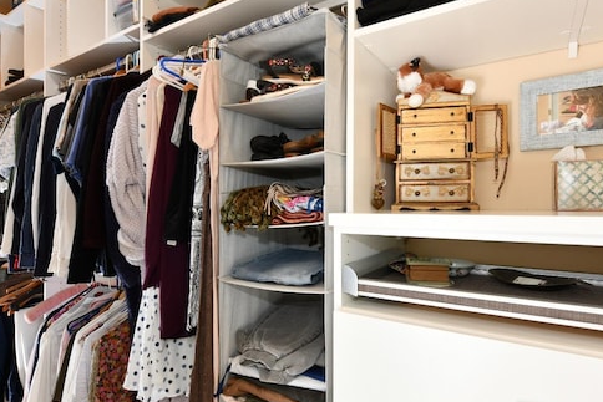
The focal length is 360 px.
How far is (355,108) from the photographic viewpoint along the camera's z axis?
3.11 ft

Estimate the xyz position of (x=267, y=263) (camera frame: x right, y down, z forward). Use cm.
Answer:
(-11, 21, 118)

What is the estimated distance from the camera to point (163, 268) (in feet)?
3.67

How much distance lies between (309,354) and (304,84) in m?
0.78

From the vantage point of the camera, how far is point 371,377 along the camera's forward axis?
0.73 meters

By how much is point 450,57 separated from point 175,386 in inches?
54.1

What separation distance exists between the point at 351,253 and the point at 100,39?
188 cm

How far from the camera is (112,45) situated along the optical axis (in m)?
1.77

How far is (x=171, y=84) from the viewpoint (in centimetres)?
120

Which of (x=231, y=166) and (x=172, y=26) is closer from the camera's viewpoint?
(x=231, y=166)

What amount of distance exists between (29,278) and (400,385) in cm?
247

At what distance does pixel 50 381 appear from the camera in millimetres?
1537

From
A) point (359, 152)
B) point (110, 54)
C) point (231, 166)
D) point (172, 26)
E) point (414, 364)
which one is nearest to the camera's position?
point (414, 364)

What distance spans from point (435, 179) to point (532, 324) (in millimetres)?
432

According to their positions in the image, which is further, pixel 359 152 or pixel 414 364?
pixel 359 152

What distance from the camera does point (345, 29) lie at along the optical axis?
1.07 meters

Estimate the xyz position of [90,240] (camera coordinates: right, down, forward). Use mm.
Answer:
(-718, 137, 1213)

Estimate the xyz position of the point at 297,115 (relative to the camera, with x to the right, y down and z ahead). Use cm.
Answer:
(-2, -29, 125)

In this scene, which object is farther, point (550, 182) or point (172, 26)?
point (172, 26)

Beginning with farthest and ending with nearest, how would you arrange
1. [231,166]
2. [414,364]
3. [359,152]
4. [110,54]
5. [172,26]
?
[110,54] → [172,26] → [231,166] → [359,152] → [414,364]

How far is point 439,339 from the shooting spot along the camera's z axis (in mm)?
664

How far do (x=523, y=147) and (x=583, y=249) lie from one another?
0.31 metres

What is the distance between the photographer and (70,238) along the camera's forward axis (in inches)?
52.2
